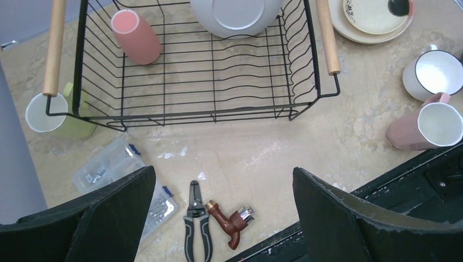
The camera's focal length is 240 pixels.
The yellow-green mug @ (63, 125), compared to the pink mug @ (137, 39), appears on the left side in the image.
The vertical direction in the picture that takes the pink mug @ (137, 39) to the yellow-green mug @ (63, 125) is down.
